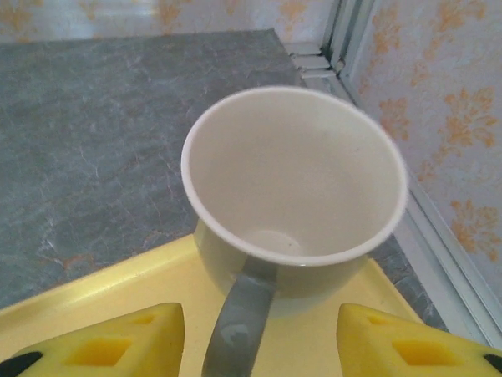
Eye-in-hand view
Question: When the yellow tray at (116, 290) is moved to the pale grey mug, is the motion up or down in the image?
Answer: up

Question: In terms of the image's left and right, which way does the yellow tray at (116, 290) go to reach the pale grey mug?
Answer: right

